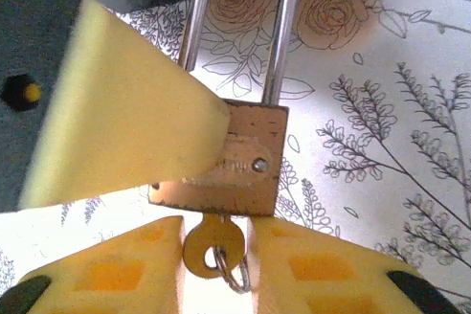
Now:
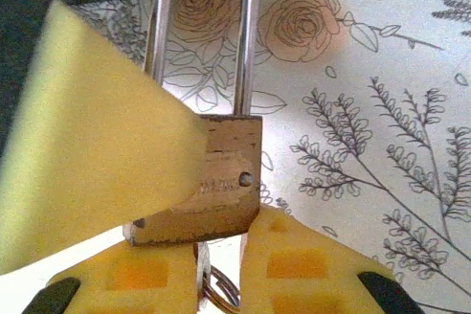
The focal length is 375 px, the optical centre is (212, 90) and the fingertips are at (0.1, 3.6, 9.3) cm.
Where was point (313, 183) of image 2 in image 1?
[337, 166]
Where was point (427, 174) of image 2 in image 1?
[452, 160]
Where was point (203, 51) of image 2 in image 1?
[240, 41]
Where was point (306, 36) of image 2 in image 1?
[336, 24]
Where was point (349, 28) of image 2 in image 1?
[378, 15]
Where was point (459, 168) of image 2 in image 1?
out of view
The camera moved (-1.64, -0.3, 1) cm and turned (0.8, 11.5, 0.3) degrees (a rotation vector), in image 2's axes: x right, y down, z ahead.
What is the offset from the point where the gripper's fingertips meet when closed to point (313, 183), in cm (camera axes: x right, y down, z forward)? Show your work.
Match in image 1: (337, 166)
Lens distortion: small
With the camera's turn undone = (337, 166) rotated by (-0.8, -11.5, -0.3) degrees = (258, 168)
Disparity in x = 258 - 313 = -55 px
Pixels from centre = 258 - 212 = 46 px
Depth = (focal length * move right - pixels from centre * move ahead) / disparity = (375 * (-1.64) - 46 * 1) / (-55) = (-615 - 46) / (-55) = -661 / (-55) = 12.0 cm
Right of the camera = (x - centre x) * depth / focal length = (313 - 212) * 12.0 / 375 = 3.2 cm
Down from the camera = (y - centre y) * depth / focal length = (183 - 90) * 12.0 / 375 = 3.0 cm
Offset = (right, down, depth) - fingertips = (3.2, 3.0, 12.0) - (0.1, 3.6, 9.3) = (3.1, -0.6, 2.7) cm
Between the fingers? no
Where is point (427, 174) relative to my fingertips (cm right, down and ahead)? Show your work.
Match in image 1: (452, 160)
Lens distortion: small
With the camera's turn undone = (452, 160) rotated by (-0.8, -11.5, -0.3) degrees = (358, 157)
Disparity in x = 358 - 427 = -69 px
Pixels from centre = 358 - 212 = 146 px
Depth = (focal length * move right - pixels from centre * move ahead) / disparity = (375 * (-1.64) - 146 * 1) / (-69) = (-615 - 146) / (-69) = -761 / (-69) = 11.0 cm
Right of the camera = (x - centre x) * depth / focal length = (427 - 212) * 11.0 / 375 = 6.3 cm
Down from the camera = (y - centre y) * depth / focal length = (174 - 90) * 11.0 / 375 = 2.5 cm
Offset = (right, down, depth) - fingertips = (6.3, 2.5, 11.0) - (0.1, 3.6, 9.3) = (6.2, -1.1, 1.7) cm
Between the fingers? no
